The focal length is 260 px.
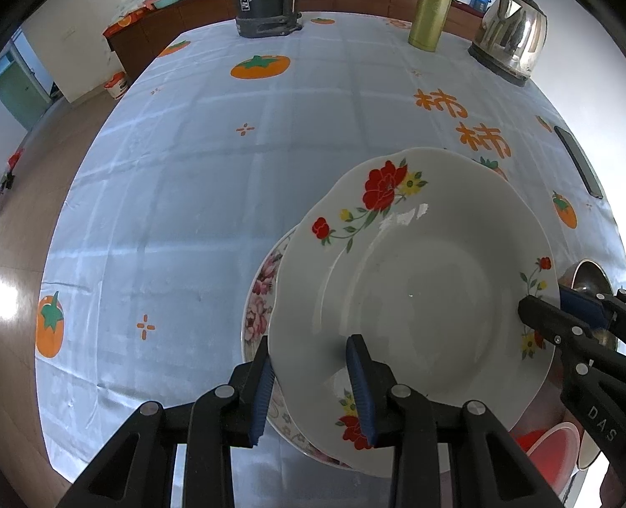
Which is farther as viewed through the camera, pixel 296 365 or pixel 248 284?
pixel 248 284

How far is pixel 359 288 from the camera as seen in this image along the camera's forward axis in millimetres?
129

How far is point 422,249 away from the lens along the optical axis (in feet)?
0.442

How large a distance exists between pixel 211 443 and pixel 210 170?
0.236 m

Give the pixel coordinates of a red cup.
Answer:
(553, 447)

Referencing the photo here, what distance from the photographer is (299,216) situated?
20.8 centimetres

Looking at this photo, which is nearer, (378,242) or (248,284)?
(378,242)

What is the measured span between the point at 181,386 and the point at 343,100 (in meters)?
0.336

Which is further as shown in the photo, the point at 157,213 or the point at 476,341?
the point at 157,213

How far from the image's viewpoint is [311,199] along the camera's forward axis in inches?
8.43

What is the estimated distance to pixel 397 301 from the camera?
13.1 centimetres

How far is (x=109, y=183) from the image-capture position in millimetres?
236

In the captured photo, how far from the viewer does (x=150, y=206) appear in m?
0.218

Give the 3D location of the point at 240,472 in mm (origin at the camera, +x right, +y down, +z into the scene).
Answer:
(-55, 164, 135)

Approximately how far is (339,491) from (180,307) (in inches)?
7.60

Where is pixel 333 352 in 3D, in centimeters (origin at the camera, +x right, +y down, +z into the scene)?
(1.0, 4.7, 11.6)

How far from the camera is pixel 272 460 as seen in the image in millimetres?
140

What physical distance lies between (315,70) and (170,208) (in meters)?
0.268
